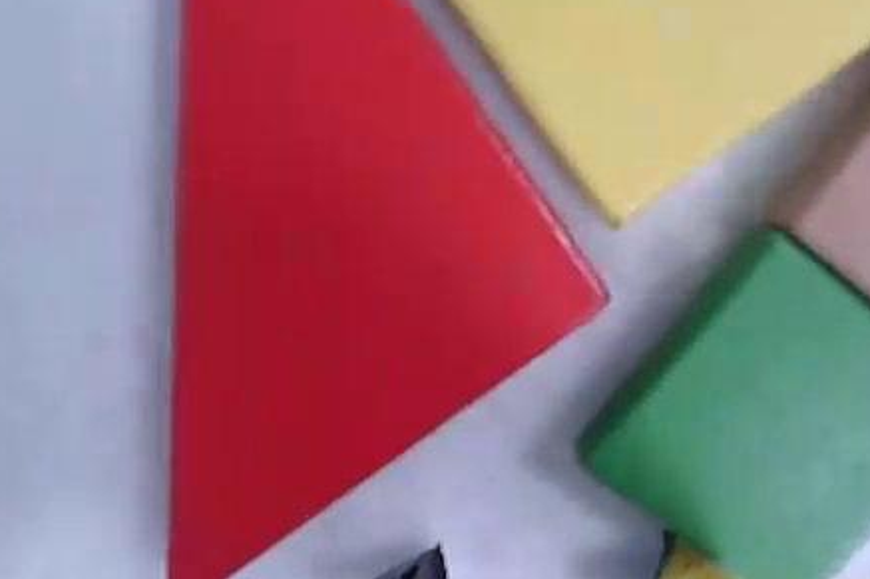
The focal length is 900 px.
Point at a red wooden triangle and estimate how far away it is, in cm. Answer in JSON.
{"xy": [329, 285], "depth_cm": 10.2}
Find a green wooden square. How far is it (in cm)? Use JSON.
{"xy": [787, 410], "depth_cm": 10.5}
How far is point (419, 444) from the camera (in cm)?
11.8
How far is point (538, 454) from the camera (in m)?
0.118
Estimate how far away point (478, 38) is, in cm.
10.0
